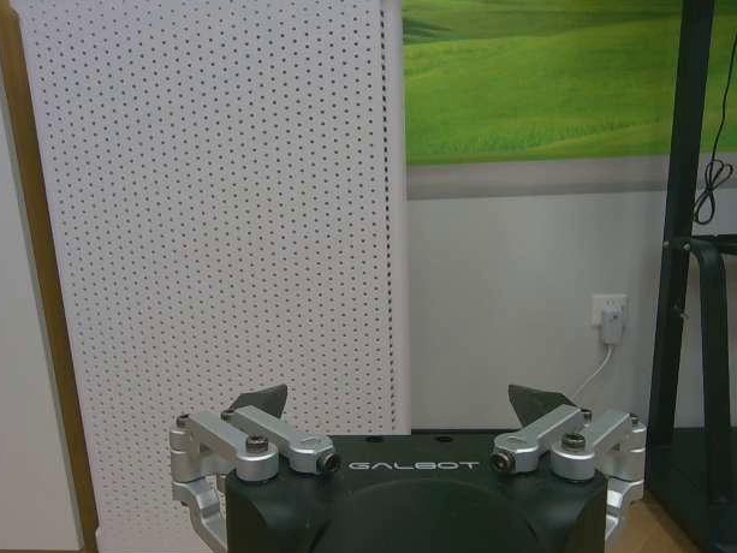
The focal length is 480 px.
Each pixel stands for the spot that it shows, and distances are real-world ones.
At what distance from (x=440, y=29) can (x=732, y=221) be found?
0.85 meters

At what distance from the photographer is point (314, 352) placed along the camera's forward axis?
0.73 metres

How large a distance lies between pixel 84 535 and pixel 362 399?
61.1 cm

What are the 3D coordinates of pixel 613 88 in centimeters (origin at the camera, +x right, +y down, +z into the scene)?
(57.9, -44.4, 110.8)

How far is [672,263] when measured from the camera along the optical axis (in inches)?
40.68

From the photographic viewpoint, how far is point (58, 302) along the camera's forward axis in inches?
32.09

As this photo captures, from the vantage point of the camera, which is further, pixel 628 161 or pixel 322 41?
pixel 628 161

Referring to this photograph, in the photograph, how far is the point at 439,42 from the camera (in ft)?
3.68

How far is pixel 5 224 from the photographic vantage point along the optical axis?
0.77 meters

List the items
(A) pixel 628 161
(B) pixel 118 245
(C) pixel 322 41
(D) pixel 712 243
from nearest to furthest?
(C) pixel 322 41 → (B) pixel 118 245 → (D) pixel 712 243 → (A) pixel 628 161

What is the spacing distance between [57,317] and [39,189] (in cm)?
21.8

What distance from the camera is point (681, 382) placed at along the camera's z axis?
1.21 metres

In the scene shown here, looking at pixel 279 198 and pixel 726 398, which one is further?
pixel 726 398

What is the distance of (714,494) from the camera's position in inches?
35.66

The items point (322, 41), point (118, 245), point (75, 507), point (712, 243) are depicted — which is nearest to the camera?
point (322, 41)

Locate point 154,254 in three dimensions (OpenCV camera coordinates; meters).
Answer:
(-0.328, -0.034, 0.729)

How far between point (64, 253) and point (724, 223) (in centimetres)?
140.9

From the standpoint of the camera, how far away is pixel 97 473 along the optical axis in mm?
808

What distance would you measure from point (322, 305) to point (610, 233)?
821 millimetres

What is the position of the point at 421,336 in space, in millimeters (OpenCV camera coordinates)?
(141, 159, 1252)

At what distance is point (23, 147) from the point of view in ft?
2.51

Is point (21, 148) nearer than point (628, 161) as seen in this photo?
Yes

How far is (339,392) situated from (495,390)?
0.66 meters
